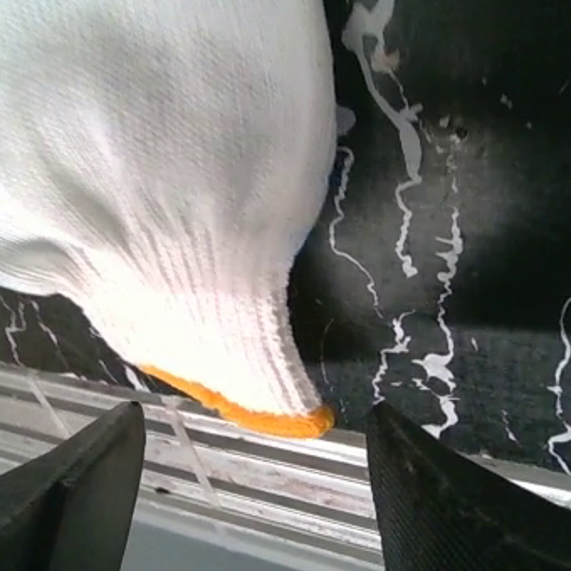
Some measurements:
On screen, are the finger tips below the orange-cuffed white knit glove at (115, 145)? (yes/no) Yes.
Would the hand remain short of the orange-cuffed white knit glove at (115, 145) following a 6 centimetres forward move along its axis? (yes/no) No.
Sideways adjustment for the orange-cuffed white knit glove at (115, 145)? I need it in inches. 1.2 left
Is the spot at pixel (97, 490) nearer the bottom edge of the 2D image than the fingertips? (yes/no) Yes.
